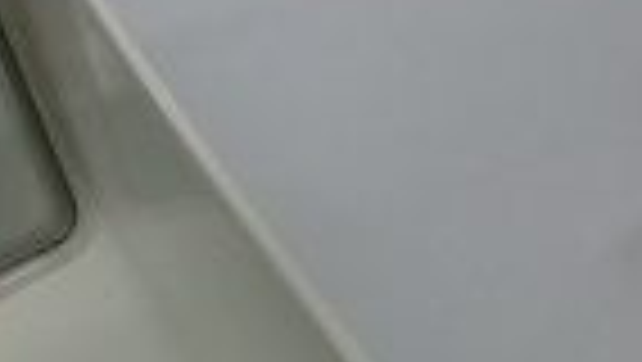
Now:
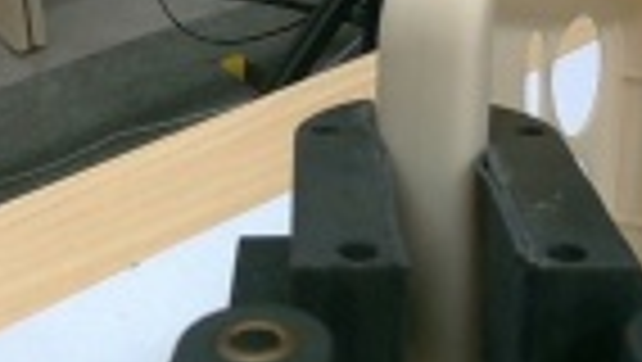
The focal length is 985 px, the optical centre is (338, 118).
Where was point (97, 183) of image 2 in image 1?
out of view
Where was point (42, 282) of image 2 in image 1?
out of view
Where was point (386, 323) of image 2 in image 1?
on the gripper
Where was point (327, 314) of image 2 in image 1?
on the gripper
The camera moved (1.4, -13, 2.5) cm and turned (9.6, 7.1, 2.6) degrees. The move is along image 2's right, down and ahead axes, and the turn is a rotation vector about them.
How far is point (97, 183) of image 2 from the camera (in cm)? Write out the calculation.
In image 1: out of view, so can't triangulate
Depth by eye ≈ 51.3 cm
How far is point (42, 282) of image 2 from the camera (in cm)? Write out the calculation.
In image 1: out of view, so can't triangulate
Depth by eye ≈ 45.1 cm
